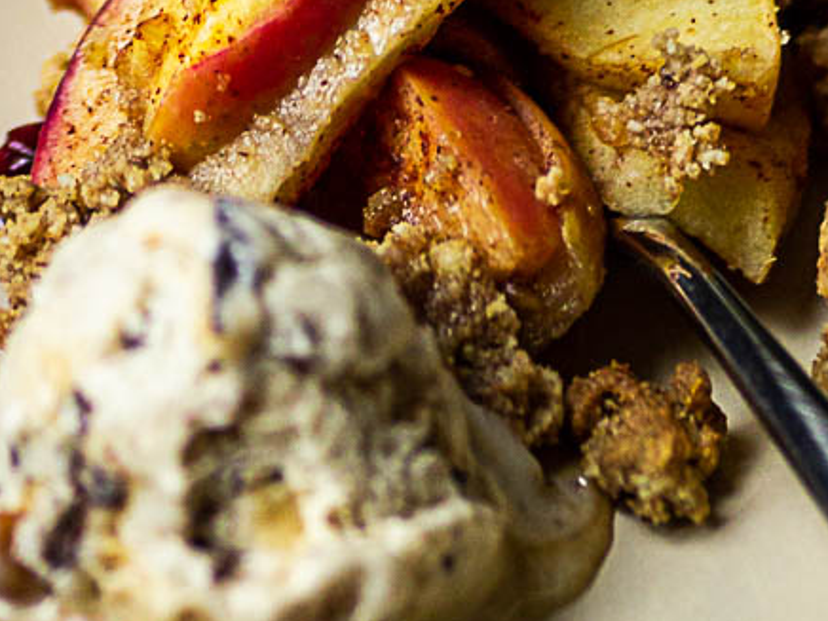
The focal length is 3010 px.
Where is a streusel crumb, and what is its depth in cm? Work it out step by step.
Location: (650, 437)
Edges: (587, 375), (709, 519)
Apparent span = sqrt((709 - 587)^2 + (519 - 375)^2) = 189 px
Physical span ≈ 2.1 cm
Depth = focal length * physical span / apparent span = 3010 * 2.1 / 189 = 33.4 cm
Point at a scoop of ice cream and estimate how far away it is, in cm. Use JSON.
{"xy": [249, 468], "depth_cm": 30.9}
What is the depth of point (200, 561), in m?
0.307
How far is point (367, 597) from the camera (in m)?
0.306
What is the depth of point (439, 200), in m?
0.344
